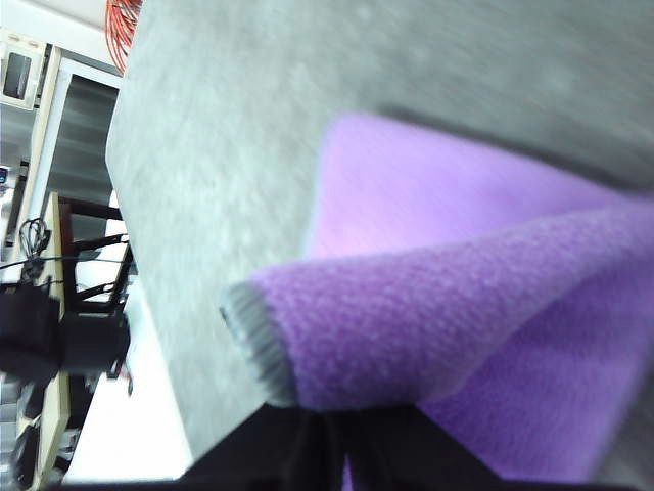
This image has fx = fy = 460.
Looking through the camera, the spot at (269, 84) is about 31.4 cm away.
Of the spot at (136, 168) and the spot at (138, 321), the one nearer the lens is the spot at (138, 321).
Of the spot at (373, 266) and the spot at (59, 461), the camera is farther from the spot at (59, 461).
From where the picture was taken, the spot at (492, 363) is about 12.2 cm away.
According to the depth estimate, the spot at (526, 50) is 15.9 cm from the camera.
